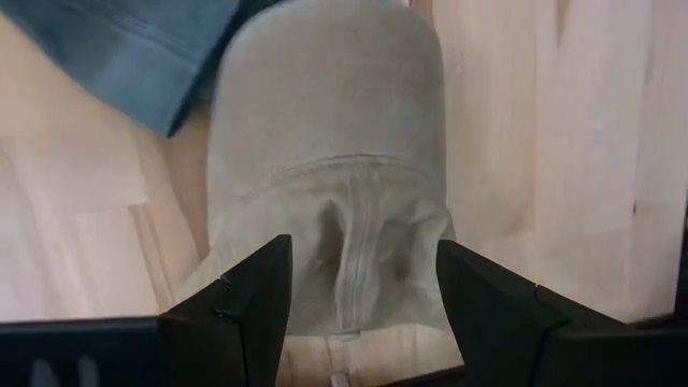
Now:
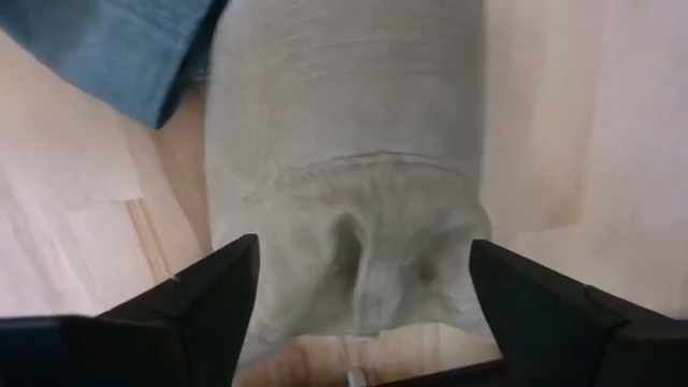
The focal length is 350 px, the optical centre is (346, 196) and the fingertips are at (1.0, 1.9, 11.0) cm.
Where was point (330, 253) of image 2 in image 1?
[315, 240]
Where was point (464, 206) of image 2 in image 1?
[429, 202]
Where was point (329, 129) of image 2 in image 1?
[317, 135]
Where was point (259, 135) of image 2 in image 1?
[258, 142]
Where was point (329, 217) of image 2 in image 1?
[315, 211]
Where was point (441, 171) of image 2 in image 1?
[410, 172]
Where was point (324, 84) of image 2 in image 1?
[312, 99]
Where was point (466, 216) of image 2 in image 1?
[430, 208]
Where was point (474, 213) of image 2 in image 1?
[438, 208]
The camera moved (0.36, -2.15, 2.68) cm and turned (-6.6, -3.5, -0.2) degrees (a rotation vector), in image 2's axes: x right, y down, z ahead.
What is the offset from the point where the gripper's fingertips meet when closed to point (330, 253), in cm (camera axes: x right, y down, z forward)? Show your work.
Same point in image 1: (315, 240)
Lens distortion: small
With the camera's turn undone = (315, 240) rotated by (6.6, 3.5, 0.2) degrees = (337, 199)
Shift in y = 199 - 253 = -54 px
Pixels from centre = 199 - 196 = 3 px
Depth = (focal length * move down - pixels from centre * move ahead) / shift = (350 * (-2.15) - 3 * 2.68) / (-54) = (-752.5 - 8.04) / (-54) = -760.54 / (-54) = 14.1 cm
Right of the camera = (x - centre x) * depth / focal length = (330 - 346) * 14.1 / 350 = -0.6 cm
Down from the camera = (y - centre y) * depth / focal length = (253 - 196) * 14.1 / 350 = 2.3 cm
Offset = (right, down, depth) - fingertips = (-0.6, 2.3, 14.1) - (1.0, 1.9, 11.0) = (-1.6, 0.4, 3.1) cm
Between the fingers? no
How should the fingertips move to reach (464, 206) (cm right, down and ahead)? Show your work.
Same point in image 1: (429, 202)
Lens distortion: small
With the camera's turn undone = (429, 202) rotated by (6.6, 3.5, 0.2) degrees = (452, 162)
Shift in y = 162 - 206 = -44 px
Pixels from centre = 162 - 196 = -34 px
Depth = (focal length * move down - pixels from centre * move ahead) / shift = (350 * (-2.15) - (-34) * 2.68) / (-44) = (-752.5 - (-91.12)) / (-44) = -661.38 / (-44) = 15.0 cm
Right of the camera = (x - centre x) * depth / focal length = (464 - 346) * 15.0 / 350 = 5.1 cm
Down from the camera = (y - centre y) * depth / focal length = (206 - 196) * 15.0 / 350 = 0.4 cm
Offset = (right, down, depth) - fingertips = (5.1, 0.4, 15.0) - (1.0, 1.9, 11.0) = (4.1, -1.5, 4.0) cm
Between the fingers? no
